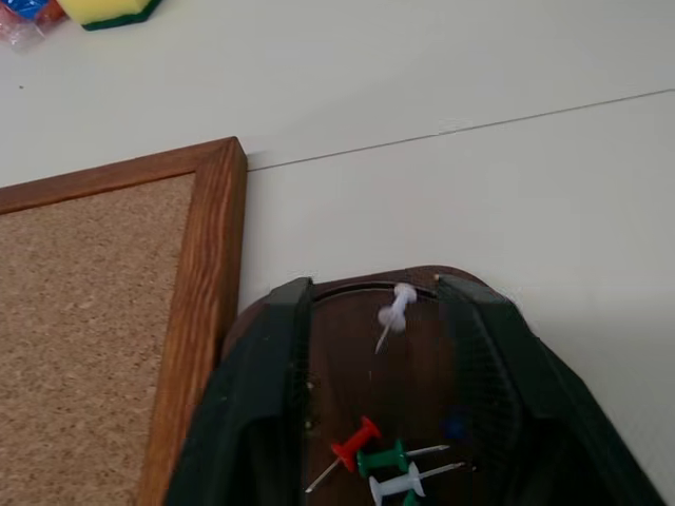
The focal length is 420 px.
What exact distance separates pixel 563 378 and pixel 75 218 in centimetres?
20.5

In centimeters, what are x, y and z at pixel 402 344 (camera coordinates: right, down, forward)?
(2.2, 2.9, 13.2)

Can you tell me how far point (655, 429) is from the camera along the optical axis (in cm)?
10.1

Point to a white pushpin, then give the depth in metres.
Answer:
(396, 308), 0.136 metres

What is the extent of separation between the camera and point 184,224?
0.581ft

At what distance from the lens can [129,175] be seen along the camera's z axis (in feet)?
0.66

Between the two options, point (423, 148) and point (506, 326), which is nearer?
point (506, 326)

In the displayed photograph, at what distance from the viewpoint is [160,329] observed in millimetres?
149

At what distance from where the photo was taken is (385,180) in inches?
6.93

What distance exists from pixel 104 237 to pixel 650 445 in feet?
0.66

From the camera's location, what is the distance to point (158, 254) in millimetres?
170

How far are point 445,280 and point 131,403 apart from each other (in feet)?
0.35

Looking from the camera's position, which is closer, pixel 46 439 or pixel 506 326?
pixel 506 326

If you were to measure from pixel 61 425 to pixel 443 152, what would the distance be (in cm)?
17.5

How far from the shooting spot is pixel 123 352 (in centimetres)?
14.6

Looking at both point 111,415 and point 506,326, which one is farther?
point 111,415

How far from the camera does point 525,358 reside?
65mm

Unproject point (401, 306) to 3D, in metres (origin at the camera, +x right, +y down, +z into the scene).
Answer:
(0.023, 0.017, 0.136)
